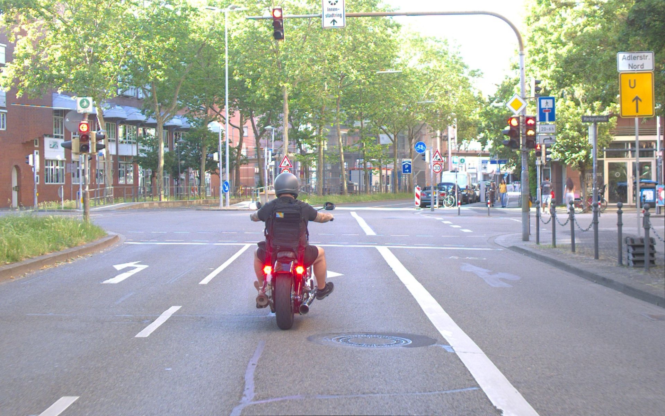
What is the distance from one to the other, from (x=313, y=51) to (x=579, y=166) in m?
16.3

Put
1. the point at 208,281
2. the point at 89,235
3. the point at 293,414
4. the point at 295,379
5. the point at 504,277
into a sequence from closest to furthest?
the point at 293,414
the point at 295,379
the point at 208,281
the point at 504,277
the point at 89,235

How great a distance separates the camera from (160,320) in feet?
42.7

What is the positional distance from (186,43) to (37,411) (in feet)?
222

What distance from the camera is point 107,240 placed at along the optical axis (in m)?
26.5

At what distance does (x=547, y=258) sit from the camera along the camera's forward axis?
23551 millimetres

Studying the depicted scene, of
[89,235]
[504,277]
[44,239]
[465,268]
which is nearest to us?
[504,277]

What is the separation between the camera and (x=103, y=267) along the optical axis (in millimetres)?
20591

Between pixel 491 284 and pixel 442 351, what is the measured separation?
7035 mm

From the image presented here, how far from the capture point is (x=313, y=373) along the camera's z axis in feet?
31.4

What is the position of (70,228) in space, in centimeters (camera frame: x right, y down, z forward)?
(-546, 51, 2493)

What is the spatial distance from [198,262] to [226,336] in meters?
10.1

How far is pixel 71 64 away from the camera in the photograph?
70.3m

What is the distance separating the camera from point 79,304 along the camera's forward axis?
14496 millimetres

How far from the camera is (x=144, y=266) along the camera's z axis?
20720 millimetres

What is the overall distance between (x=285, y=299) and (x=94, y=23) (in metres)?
62.2

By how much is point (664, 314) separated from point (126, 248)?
14.8 m

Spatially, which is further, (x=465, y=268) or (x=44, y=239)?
(x=44, y=239)

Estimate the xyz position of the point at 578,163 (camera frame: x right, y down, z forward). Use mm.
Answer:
(13500, -2197, 64490)

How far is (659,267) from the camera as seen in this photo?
18.7 m

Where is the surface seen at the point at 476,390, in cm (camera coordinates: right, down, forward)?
(109, 139, 890)

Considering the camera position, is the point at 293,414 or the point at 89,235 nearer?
the point at 293,414
